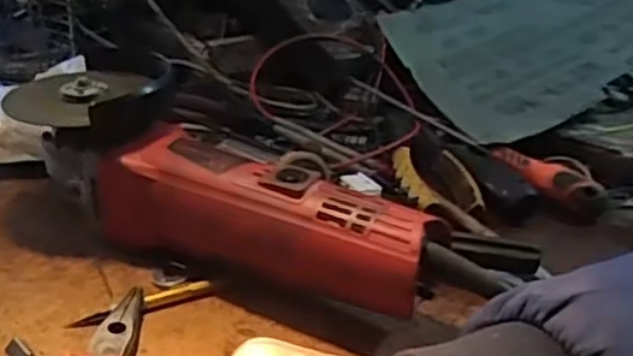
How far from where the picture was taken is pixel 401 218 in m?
0.37

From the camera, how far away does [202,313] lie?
1.281 ft

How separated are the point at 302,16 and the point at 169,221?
0.33 meters

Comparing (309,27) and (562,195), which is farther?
(309,27)

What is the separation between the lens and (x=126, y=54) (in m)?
0.73

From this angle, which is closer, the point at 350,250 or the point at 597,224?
the point at 350,250

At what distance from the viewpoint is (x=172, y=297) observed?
39.5 centimetres

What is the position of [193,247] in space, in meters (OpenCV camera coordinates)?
(-0.070, 0.039, 0.406)

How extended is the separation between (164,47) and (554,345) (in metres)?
0.58

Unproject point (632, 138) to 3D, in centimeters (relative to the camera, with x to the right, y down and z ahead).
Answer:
(24.4, -2.8, 60.5)

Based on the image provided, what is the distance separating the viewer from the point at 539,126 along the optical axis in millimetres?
584

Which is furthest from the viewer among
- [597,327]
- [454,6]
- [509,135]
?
[454,6]

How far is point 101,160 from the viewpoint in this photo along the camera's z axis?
0.42m

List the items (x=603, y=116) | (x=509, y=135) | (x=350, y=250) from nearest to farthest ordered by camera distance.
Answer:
(x=350, y=250) → (x=509, y=135) → (x=603, y=116)

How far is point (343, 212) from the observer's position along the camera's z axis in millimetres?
373

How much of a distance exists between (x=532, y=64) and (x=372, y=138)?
0.514ft

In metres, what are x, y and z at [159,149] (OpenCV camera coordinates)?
(-0.090, -0.016, 0.417)

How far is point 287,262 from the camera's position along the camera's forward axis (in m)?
0.38

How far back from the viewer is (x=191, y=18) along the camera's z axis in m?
0.74

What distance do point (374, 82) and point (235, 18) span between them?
0.17 meters

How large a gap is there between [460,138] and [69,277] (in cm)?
33.3

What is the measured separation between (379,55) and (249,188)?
0.31m

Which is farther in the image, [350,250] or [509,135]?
[509,135]
